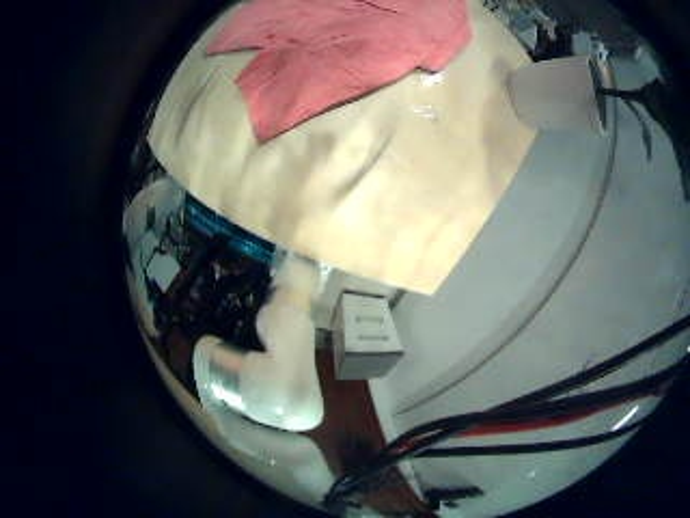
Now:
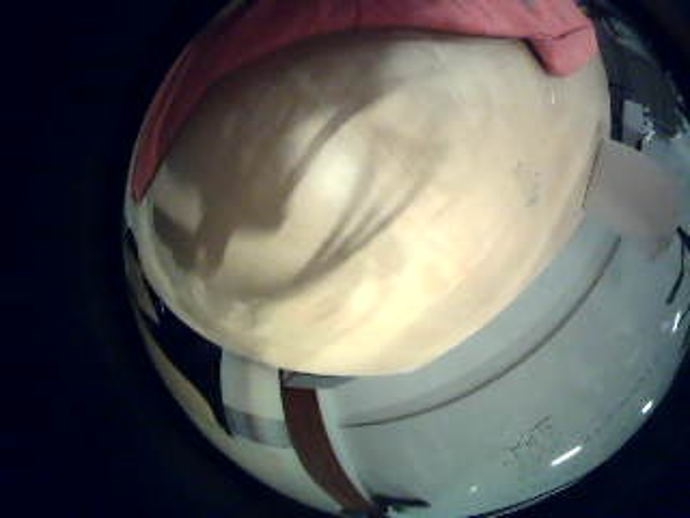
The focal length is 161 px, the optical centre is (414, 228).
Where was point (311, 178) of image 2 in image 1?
[339, 130]
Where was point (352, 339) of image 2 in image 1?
[364, 214]
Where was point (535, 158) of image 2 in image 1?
[423, 102]
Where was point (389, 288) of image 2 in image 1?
[373, 170]
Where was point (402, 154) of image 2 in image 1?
[362, 118]
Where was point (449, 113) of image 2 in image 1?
[372, 103]
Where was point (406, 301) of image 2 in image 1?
[384, 180]
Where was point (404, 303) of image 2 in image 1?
[384, 181]
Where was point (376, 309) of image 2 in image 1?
[370, 185]
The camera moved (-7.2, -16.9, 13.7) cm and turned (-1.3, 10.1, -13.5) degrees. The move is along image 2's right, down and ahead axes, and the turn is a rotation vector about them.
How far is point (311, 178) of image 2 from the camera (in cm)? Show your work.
Match in image 1: (339, 130)
Lens distortion: too large to triangulate
Depth by eye ≈ 6.0 cm
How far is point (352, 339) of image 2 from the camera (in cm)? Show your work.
Match in image 1: (364, 214)
Lens distortion: too large to triangulate
Depth by eye ≈ 13.5 cm
